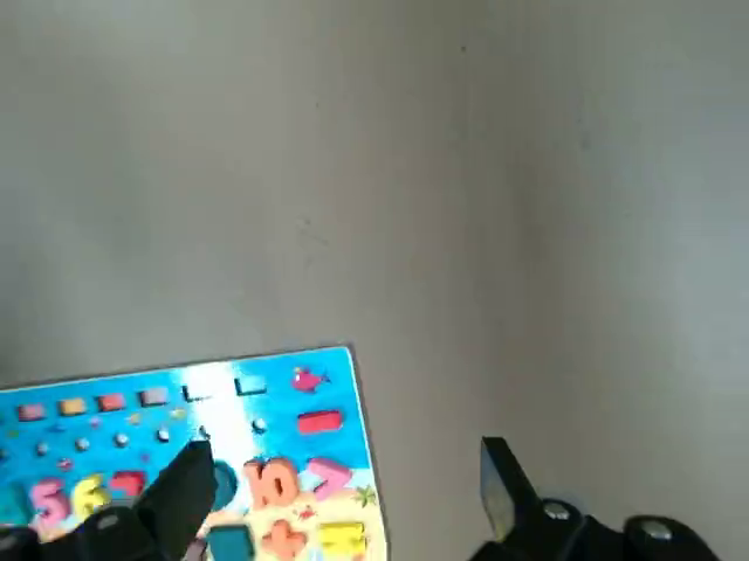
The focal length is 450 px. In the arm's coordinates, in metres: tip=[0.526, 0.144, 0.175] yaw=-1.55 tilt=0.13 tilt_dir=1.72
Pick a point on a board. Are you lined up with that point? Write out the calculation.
Board: pixel (84, 443)
Where the gripper would land: (396, 327)
Offset right in the image ≈ -0.256 m
Offset up in the image ≈ -0.102 m
Image right, in the arm's axes = (cos(yaw), sin(yaw)) = (cos(-1.55), sin(-1.55)) = (0.021, -1.000)
Image up, in the arm's axes = (-sin(yaw), cos(yaw)) = (1.000, 0.021)
Move = offset right × image right + offset up × image up = -0.256 × (0.021, -1.000) + (-0.102) × (1.000, 0.021) = (-0.107, 0.254) m
New position = tip + move = (0.526, 0.144) + (-0.107, 0.254) = (0.419, 0.398) m
Length of the move = √((-0.107)² + 0.254²) = 0.276 m
Lined up (within 0.02 m)? 0.276 ≥ 0.02, so no
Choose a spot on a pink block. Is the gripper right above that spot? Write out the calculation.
Pink block: pixel (334, 473)
Where the gripper would land: (396, 327)
Offset right in the image ≈ -0.046 m
Offset up in the image ≈ -0.110 m
Image right, in the arm's axes = (cos(yaw), sin(yaw)) = (cos(-1.55), sin(-1.55)) = (0.021, -1.000)
Image up, in the arm's axes = (-sin(yaw), cos(yaw)) = (1.000, 0.021)
Move = offset right × image right + offset up × image up = -0.046 × (0.021, -1.000) + (-0.110) × (1.000, 0.021) = (-0.111, 0.044) m
New position = tip + move = (0.526, 0.144) + (-0.111, 0.044) = (0.415, 0.188) m
Length of the move = √((-0.111)² + 0.044²) = 0.119 m
Lined up (within 0.02 m)? 0.119 ≥ 0.02, so no
